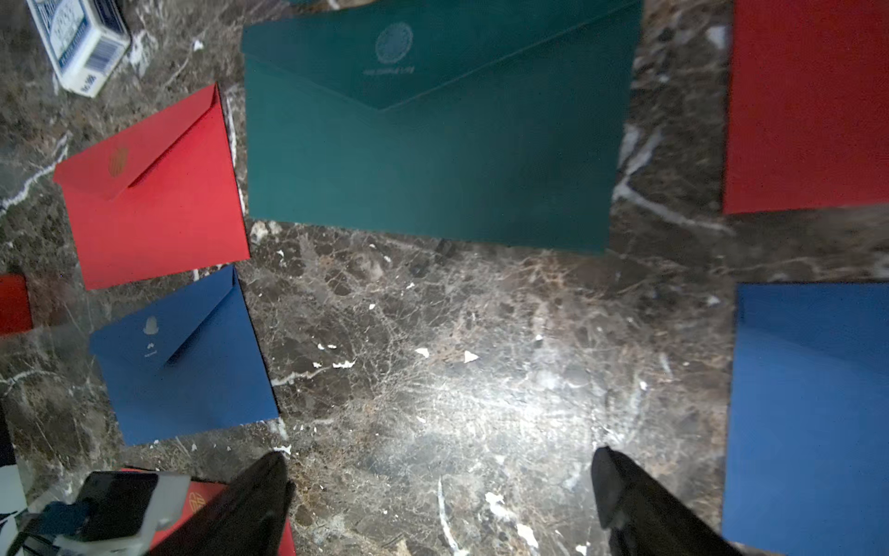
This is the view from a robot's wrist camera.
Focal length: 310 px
Estimate the gripper-frame move that brings the fingertips to the green envelope @ (436, 116).
[A] left: 0.3 centimeters; up: 8.9 centimeters; forward: 11.8 centimeters
[B] left: 0.3 centimeters; down: 8.9 centimeters; forward: 11.8 centimeters
A
Estimate the gripper-frame move that brings the fingertips to the red envelope @ (149, 188).
[A] left: 23.3 centimeters; up: 4.2 centimeters; forward: 18.8 centimeters
[B] right: 23.3 centimeters; up: 4.2 centimeters; forward: 18.8 centimeters
[C] left: 23.3 centimeters; down: 4.2 centimeters; forward: 18.8 centimeters
[D] right: 23.3 centimeters; down: 4.2 centimeters; forward: 18.8 centimeters
A
Estimate the gripper-frame move that brings the fingertips to the box @ (84, 35).
[A] left: 25.1 centimeters; down: 13.7 centimeters; forward: 20.3 centimeters
[B] right: 25.1 centimeters; up: 13.7 centimeters; forward: 20.3 centimeters
[C] right: 25.1 centimeters; down: 13.7 centimeters; forward: 20.3 centimeters
[D] left: 25.1 centimeters; up: 13.7 centimeters; forward: 20.3 centimeters
D
